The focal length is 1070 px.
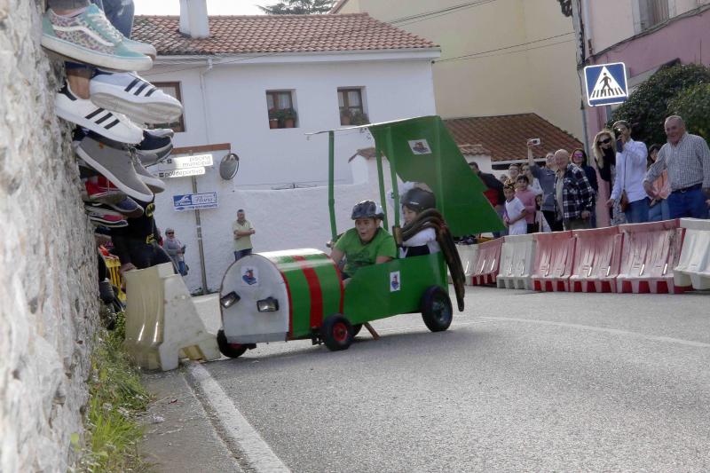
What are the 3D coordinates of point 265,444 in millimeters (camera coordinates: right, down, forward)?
(-510, 1188, 6148)

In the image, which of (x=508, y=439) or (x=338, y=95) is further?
(x=338, y=95)

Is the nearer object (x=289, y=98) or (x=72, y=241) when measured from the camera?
(x=72, y=241)

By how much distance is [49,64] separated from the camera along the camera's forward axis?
20.9 ft

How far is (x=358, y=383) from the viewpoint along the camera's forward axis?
26.3 ft

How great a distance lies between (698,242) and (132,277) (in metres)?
6.57

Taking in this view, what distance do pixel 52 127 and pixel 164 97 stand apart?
1.05m

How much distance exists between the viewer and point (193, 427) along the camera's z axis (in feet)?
22.5

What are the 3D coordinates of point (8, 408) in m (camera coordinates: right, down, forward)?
(-0.87, 0.43, 2.71)

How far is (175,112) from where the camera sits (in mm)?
7188

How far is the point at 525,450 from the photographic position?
5504 mm

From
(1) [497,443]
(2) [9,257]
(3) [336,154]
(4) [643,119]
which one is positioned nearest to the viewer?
(2) [9,257]

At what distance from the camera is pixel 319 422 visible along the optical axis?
21.9 ft

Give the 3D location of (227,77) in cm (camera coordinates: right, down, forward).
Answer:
(-437, -545, 3688)

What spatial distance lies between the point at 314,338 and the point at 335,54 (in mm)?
28927

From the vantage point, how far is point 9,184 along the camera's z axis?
323 centimetres

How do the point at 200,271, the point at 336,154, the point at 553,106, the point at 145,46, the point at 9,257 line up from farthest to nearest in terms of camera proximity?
1. the point at 553,106
2. the point at 336,154
3. the point at 200,271
4. the point at 145,46
5. the point at 9,257

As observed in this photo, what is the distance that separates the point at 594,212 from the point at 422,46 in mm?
23433

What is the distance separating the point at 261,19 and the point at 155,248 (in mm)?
31921

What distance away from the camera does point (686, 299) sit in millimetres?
11977

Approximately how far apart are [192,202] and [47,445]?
26.4 meters

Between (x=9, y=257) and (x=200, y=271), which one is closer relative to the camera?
(x=9, y=257)

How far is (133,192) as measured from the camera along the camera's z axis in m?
8.03
